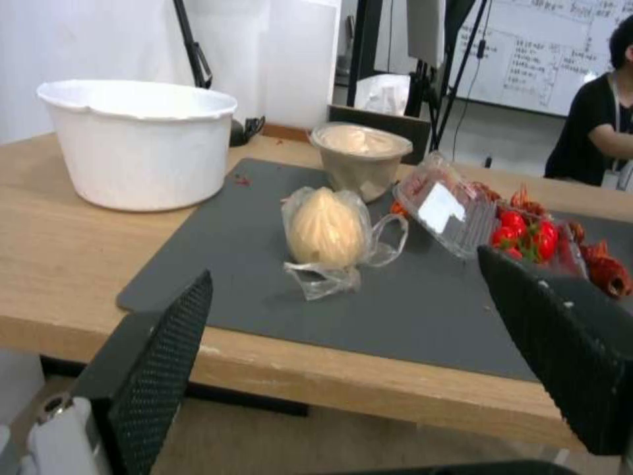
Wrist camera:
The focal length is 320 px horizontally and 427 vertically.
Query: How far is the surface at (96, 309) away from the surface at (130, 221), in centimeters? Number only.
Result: 13.3
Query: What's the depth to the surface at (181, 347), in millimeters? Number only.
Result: 96
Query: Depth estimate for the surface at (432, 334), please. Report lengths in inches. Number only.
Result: 10.9
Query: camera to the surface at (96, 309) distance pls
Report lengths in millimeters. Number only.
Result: 266
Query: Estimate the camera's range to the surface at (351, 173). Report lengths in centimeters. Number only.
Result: 44.9
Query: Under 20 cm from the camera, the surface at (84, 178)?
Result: no
